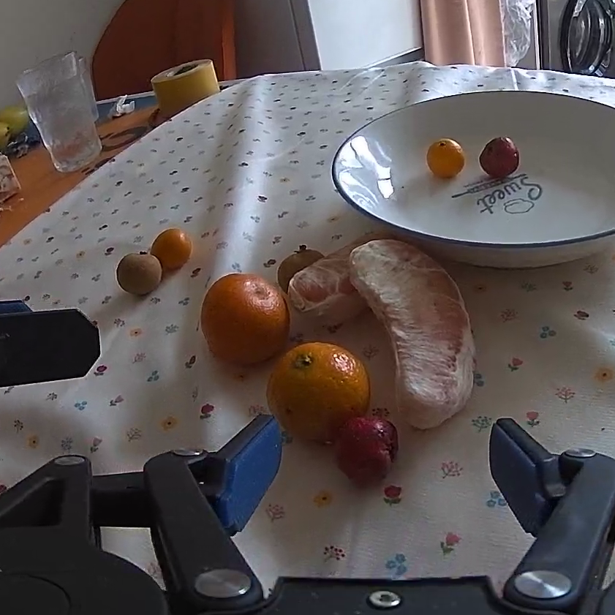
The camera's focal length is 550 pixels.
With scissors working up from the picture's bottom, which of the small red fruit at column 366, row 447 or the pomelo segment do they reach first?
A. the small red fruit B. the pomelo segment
A.
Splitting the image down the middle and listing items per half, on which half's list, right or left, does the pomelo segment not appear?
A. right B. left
B.
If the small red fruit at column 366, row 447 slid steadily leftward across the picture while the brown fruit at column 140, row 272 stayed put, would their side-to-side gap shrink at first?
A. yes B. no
A.
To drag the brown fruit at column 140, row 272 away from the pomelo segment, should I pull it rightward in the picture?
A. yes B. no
B.
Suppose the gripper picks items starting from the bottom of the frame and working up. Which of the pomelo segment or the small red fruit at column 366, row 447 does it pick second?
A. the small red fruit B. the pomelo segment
B.
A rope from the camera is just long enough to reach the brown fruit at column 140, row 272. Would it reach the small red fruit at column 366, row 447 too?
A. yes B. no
A.
